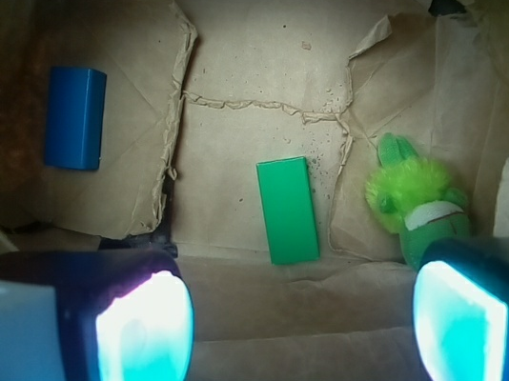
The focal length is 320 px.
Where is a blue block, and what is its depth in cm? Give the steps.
Position in the image: (75, 116)
Edge pixels: (70, 170), (78, 67)
Size in pixels = √((78 − 70)² + (170 − 67)²) = 103 px
Real size ≈ 6.5 cm
Depth = focal length × real size ÷ size in pixels = 320 × 6.5 ÷ 103 = 20.2 cm
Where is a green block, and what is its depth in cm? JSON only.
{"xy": [287, 209], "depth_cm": 19.2}
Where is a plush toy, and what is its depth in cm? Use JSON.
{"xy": [418, 207], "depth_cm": 15.9}
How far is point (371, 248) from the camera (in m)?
0.195
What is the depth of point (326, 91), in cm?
20.0
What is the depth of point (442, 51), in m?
0.191
